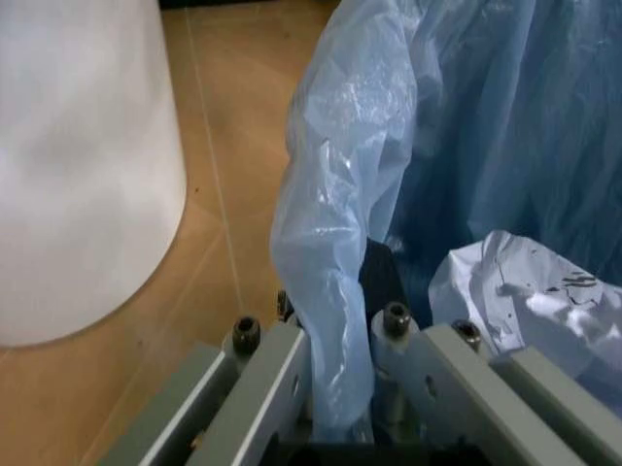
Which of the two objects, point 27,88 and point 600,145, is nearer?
point 600,145

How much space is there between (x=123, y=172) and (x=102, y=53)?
94 mm

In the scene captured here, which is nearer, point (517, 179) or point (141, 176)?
point (517, 179)

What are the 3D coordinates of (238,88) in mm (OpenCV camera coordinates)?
(-134, -209, 603)

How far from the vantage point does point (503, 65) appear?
0.519 feet

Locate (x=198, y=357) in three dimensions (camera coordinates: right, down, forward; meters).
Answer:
(-0.028, 0.024, 0.081)

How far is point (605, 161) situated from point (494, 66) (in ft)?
0.219

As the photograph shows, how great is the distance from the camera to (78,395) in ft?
1.204

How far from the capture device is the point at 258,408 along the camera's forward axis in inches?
2.56

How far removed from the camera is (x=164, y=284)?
43.4 centimetres

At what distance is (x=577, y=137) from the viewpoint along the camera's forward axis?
0.163 m

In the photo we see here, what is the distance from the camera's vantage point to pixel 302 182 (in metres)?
0.090

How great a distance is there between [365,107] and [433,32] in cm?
7.9

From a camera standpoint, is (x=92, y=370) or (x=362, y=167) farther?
(x=92, y=370)

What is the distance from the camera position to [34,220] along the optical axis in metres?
0.262

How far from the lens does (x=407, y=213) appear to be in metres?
0.211

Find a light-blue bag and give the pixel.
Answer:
(330, 223)

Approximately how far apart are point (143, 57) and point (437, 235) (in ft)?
0.921
